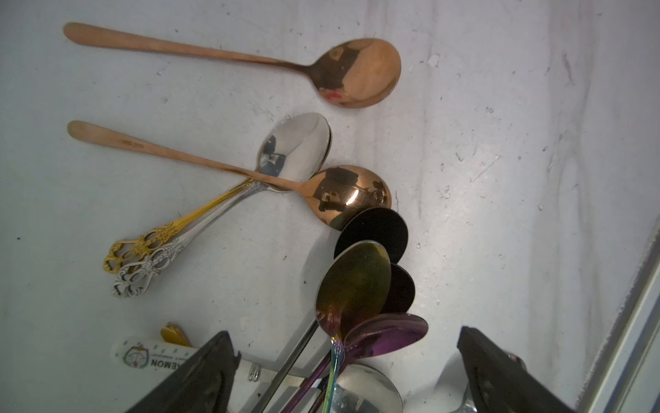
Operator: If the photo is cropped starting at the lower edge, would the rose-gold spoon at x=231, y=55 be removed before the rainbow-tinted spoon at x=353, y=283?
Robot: no
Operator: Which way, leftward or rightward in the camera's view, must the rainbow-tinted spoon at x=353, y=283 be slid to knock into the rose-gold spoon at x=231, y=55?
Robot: leftward
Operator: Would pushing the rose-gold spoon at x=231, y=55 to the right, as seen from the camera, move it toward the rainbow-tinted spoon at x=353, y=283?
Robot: yes
